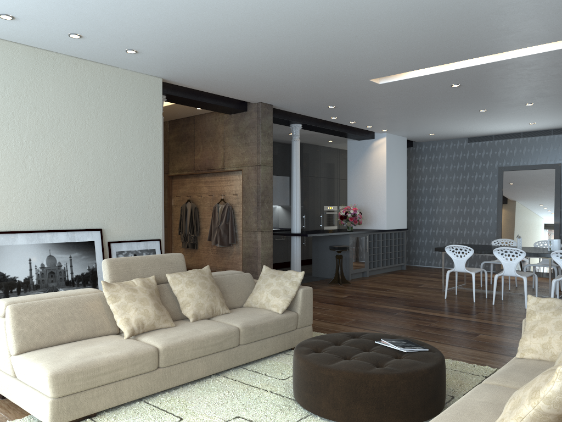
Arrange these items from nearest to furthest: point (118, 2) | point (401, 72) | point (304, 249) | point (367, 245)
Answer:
point (118, 2)
point (401, 72)
point (367, 245)
point (304, 249)

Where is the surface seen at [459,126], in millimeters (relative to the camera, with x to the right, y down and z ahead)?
(3523, -1661, 9599)

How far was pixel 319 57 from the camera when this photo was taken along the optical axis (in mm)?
5272

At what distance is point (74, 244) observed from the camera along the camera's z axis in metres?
5.21

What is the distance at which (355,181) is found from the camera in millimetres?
10844

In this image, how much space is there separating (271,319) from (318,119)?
5412 mm

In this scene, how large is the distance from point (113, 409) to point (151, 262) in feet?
4.39

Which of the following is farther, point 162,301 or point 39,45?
point 39,45

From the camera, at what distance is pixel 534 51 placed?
5156mm

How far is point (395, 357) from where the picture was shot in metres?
3.31

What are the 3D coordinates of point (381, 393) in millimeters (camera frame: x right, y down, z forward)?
(604, 1095, 2921)

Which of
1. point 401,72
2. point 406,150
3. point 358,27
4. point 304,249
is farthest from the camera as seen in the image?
point 304,249

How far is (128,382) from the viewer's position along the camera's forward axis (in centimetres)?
327

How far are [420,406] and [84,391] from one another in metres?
2.09

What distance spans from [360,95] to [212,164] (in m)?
2.71

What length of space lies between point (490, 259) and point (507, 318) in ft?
16.4

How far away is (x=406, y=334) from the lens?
17.3 feet

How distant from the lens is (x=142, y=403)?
332cm

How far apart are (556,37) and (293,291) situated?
11.5 ft

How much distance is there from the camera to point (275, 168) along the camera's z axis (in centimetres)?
1169

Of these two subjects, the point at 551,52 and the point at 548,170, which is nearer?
the point at 551,52

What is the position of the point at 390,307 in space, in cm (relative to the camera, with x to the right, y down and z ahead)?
(152, 134, 675)
